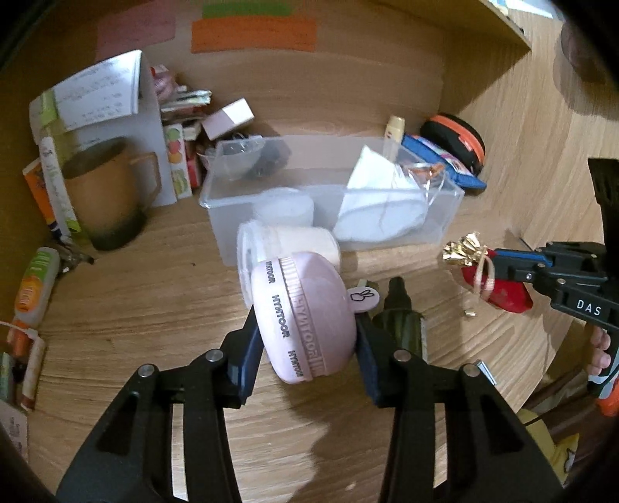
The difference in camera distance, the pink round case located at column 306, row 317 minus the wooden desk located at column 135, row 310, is -85 mm.
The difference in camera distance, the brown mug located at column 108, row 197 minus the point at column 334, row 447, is 72 mm.
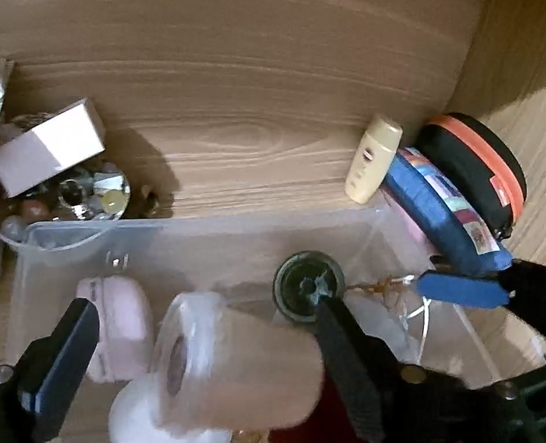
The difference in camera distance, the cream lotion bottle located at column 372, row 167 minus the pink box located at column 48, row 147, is 200 mm.
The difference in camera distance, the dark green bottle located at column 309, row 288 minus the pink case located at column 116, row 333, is 37 mm.
